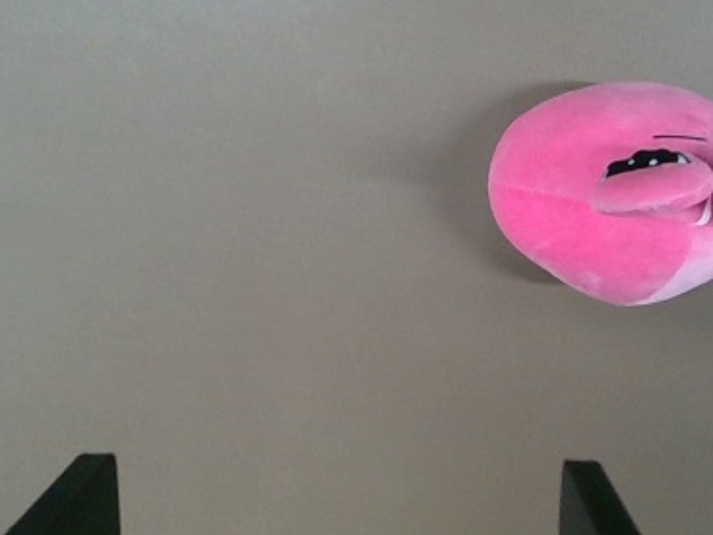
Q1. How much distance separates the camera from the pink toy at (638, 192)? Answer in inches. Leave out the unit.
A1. 15.5

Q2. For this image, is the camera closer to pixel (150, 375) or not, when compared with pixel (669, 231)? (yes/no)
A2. No.

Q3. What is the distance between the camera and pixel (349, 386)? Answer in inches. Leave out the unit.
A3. 25.1

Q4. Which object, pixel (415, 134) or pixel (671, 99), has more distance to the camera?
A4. pixel (415, 134)

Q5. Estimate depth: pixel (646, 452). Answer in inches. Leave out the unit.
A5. 24.4

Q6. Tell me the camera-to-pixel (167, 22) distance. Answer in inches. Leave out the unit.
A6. 22.6

